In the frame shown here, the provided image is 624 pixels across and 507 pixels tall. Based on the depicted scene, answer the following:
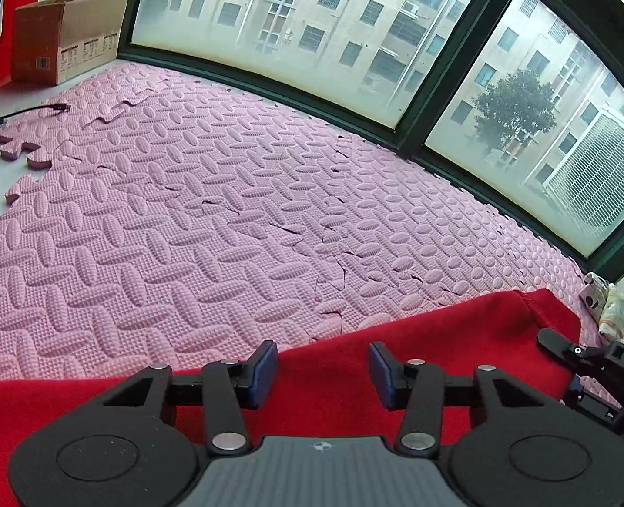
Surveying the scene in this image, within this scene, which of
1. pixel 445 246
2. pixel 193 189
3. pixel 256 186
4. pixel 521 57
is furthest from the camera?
pixel 521 57

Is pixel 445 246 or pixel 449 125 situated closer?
pixel 445 246

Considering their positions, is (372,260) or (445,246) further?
(445,246)

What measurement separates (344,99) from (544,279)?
1.489 feet

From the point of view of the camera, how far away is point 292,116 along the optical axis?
1.454ft

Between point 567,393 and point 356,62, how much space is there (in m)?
0.54

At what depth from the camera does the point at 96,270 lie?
0.581 feet

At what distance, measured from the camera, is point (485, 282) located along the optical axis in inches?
13.21

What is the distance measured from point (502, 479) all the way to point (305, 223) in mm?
256

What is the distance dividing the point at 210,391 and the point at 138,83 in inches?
18.40

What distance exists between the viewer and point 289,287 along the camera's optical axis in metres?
0.23

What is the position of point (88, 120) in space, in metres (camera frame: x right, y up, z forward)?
(-0.253, 0.154, 0.279)

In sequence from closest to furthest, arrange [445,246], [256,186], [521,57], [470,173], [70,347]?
[70,347] → [256,186] → [445,246] → [521,57] → [470,173]

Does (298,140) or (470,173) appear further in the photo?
(470,173)

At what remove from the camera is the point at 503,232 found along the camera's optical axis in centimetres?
47.2

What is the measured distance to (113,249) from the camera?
0.633ft

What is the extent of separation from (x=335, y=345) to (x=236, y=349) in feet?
0.19

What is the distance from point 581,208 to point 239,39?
0.79 meters

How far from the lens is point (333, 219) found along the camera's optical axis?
0.30 metres

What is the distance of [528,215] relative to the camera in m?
0.58

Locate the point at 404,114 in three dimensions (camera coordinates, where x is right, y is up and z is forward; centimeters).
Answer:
(15.8, 24.3, 50.9)

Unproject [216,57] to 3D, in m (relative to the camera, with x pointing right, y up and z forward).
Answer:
(-0.177, 0.358, 0.494)

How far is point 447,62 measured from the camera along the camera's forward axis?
41.5 centimetres
